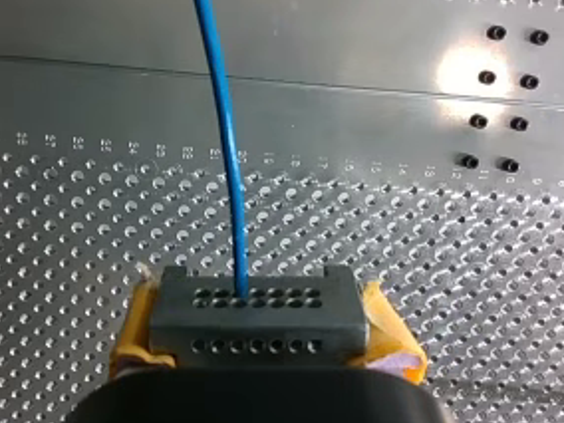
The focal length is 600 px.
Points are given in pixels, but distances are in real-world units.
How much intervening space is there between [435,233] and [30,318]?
32.5 cm

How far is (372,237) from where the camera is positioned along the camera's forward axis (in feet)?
1.520

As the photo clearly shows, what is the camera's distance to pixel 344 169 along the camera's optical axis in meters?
0.447

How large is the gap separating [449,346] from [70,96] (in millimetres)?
354

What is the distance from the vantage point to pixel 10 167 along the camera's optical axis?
43.0 cm

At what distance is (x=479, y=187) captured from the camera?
0.457 m

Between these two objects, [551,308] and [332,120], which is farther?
[551,308]

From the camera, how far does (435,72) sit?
0.430m

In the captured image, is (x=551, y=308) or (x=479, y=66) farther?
(x=551, y=308)

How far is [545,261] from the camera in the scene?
47.9cm

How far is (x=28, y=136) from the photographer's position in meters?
0.424

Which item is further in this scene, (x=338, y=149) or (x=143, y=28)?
(x=338, y=149)

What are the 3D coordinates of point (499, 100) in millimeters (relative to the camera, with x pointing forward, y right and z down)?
(440, 155, -79)

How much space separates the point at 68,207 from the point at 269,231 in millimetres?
152

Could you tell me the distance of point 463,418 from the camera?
51.6 cm

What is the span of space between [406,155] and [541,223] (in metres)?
0.119

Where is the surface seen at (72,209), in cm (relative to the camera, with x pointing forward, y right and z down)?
(44.2, -15.8, -0.2)
